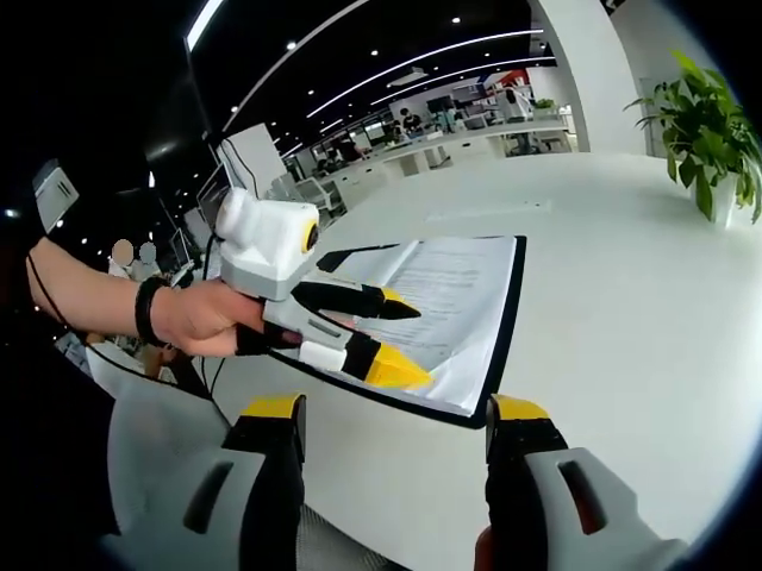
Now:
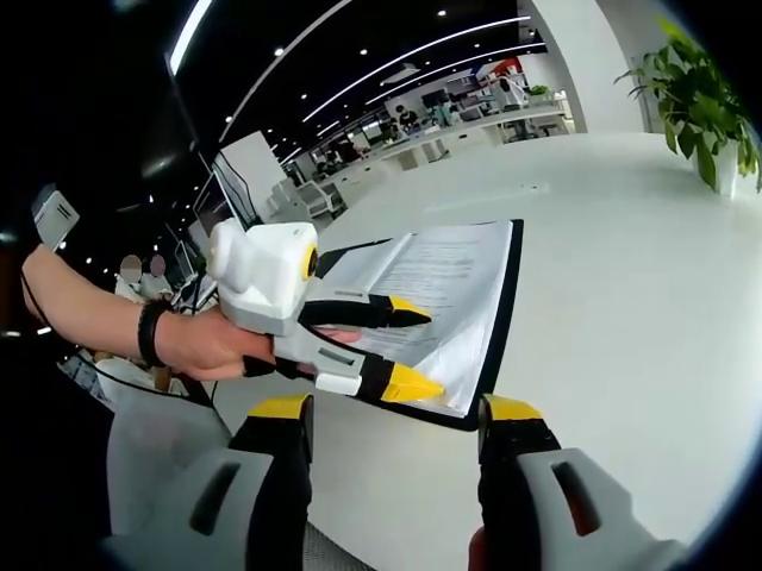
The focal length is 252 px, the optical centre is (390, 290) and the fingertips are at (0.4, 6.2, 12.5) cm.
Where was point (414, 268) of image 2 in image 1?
[422, 275]
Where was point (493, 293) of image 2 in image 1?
[497, 303]
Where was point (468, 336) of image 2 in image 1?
[475, 342]
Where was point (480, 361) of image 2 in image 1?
[485, 365]
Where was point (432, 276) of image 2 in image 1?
[439, 284]
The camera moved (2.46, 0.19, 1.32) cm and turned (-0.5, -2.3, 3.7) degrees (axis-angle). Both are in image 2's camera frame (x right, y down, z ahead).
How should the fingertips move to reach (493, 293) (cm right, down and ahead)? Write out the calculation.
In image 1: (497, 303)
Lens distortion: too large to triangulate
Depth by eye ≈ 24.7 cm
Right of the camera ≈ 10.7 cm
Down from the camera ≈ 0.2 cm
Offset = (right, down, depth) - fingertips = (10.7, 0.2, 24.7) - (0.4, 6.2, 12.5) = (10.3, -6.0, 12.2) cm
Between the fingers? no
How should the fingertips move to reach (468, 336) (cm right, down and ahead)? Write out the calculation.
In image 1: (475, 342)
Lens distortion: too large to triangulate
Depth by eye ≈ 21.6 cm
Right of the camera ≈ 7.0 cm
Down from the camera ≈ 4.1 cm
Offset = (right, down, depth) - fingertips = (7.0, 4.1, 21.6) - (0.4, 6.2, 12.5) = (6.6, -2.1, 9.1) cm
Between the fingers? no
